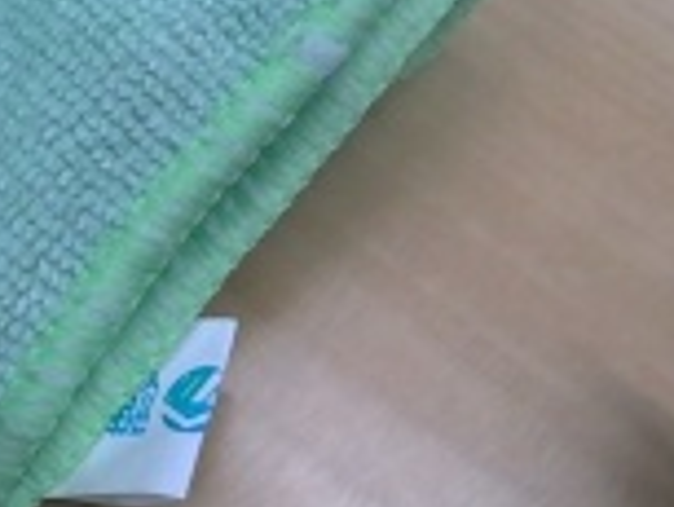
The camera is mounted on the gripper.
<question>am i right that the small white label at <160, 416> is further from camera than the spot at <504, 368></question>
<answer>no</answer>
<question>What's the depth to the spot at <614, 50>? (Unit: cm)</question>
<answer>roughly 13.7 cm</answer>
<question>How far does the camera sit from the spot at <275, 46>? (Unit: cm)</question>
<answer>roughly 9.1 cm</answer>
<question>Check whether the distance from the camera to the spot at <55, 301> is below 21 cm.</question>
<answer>yes</answer>
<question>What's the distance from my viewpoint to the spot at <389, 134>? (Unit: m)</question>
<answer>roughly 0.127 m</answer>
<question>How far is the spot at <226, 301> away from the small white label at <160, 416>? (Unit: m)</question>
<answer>roughly 0.025 m</answer>
